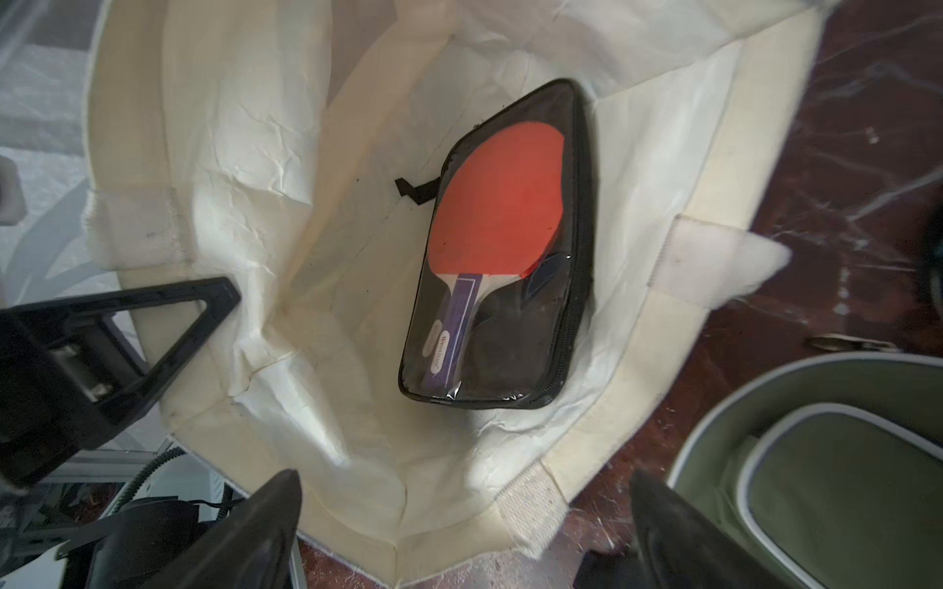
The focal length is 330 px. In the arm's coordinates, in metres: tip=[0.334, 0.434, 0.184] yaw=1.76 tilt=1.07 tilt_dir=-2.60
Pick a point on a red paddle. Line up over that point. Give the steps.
Red paddle: pixel (495, 224)
Going straight down, the gripper lands at: (597, 490)
Gap right in the picture ≈ -0.035 m
Gap up in the picture ≈ 0.181 m
Picture right, in the arm's axes = (cos(yaw), sin(yaw)) = (cos(1.76), sin(1.76)) = (-0.188, 0.982)
Picture up, in the arm's axes = (-sin(yaw), cos(yaw)) = (-0.982, -0.188)
Move = gap right × picture right + gap up × picture up = -0.035 × (-0.188, 0.982) + 0.181 × (-0.982, -0.188) = (-0.171, -0.068) m
Goal = tip + move = (0.334, 0.434) + (-0.171, -0.068) = (0.163, 0.366) m
Distance to move = √((-0.171)² + (-0.068)²) = 0.184 m
Already lined up (within 0.02 m)? 0.184 ≥ 0.02, so no
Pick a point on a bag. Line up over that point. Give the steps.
Bag: pixel (266, 109)
Going straight down, the gripper lands at: (597, 490)
Gap right in the picture ≈ -0.093 m
Gap up in the picture ≈ 0.165 m
Picture right, in the arm's axes = (cos(yaw), sin(yaw)) = (cos(1.76), sin(1.76)) = (-0.188, 0.982)
Picture up, in the arm's axes = (-sin(yaw), cos(yaw)) = (-0.982, -0.188)
Move = gap right × picture right + gap up × picture up = -0.093 × (-0.188, 0.982) + 0.165 × (-0.982, -0.188) = (-0.145, -0.122) m
Goal = tip + move = (0.334, 0.434) + (-0.145, -0.122) = (0.189, 0.312) m
Distance to move = √((-0.145)² + (-0.122)²) = 0.189 m
Already lined up (within 0.02 m)? 0.189 ≥ 0.02, so no
